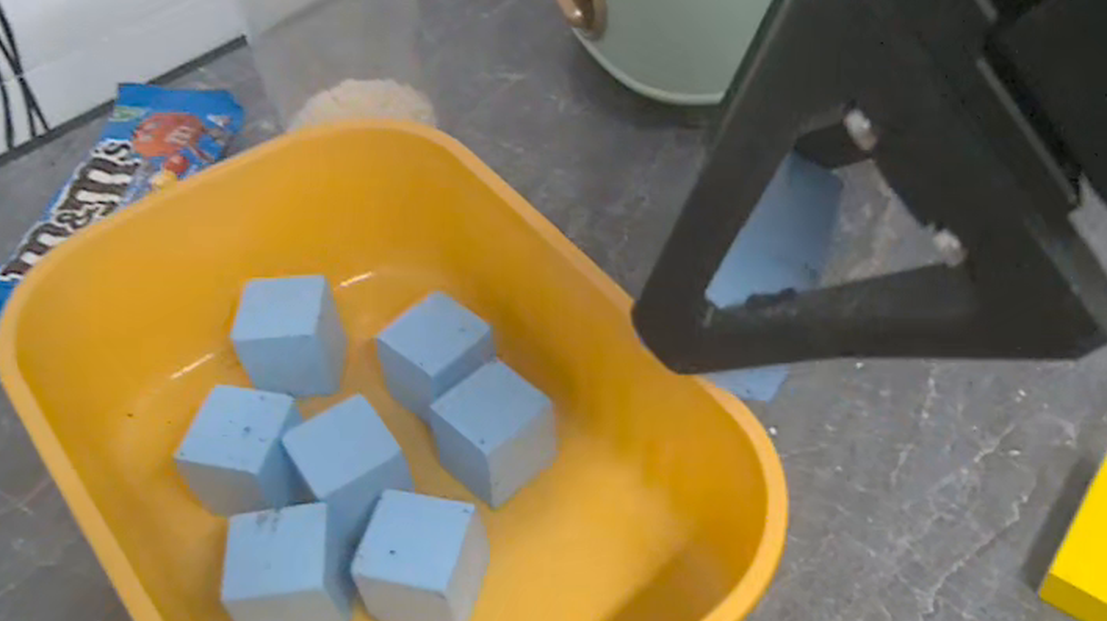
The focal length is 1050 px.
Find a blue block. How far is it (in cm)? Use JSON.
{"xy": [487, 421], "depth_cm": 34.8}
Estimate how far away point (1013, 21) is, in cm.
12.8
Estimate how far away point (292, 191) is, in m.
0.389
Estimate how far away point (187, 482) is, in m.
0.350
